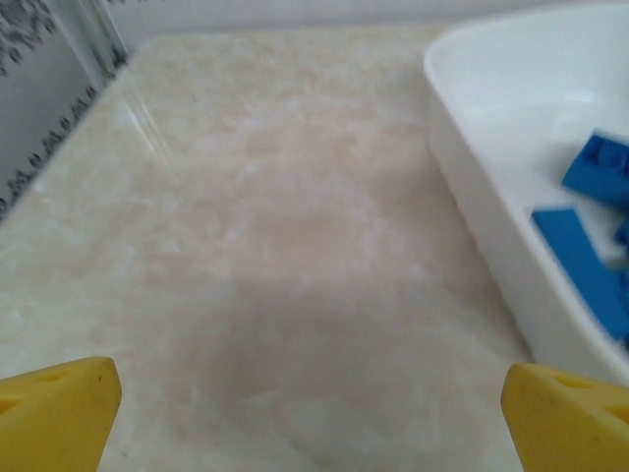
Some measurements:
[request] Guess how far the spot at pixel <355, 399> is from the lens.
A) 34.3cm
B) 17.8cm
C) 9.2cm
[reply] B
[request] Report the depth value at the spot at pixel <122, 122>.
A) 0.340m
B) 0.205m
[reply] A
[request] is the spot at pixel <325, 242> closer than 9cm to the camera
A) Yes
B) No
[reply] B
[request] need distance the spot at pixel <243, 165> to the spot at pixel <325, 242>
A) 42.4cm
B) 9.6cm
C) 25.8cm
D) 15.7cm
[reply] B
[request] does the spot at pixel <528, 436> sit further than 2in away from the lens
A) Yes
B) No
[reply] A
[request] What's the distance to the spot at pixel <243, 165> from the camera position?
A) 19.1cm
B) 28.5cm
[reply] B
